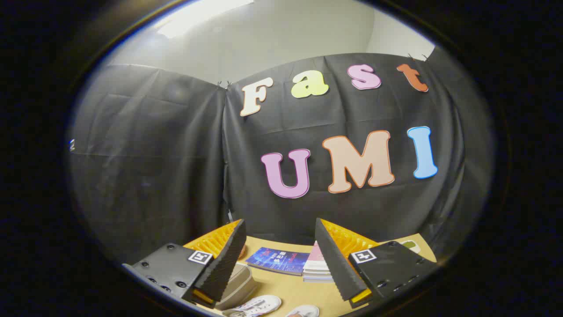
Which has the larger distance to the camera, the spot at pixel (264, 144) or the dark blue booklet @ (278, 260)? The spot at pixel (264, 144).
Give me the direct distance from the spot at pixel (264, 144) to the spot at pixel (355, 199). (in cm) 67 centimetres.
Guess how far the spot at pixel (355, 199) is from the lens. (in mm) 680 millimetres.
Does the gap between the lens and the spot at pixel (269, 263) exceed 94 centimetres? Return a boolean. False
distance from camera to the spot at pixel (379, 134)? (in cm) 64 centimetres.
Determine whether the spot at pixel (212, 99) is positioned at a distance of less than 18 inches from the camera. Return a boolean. False
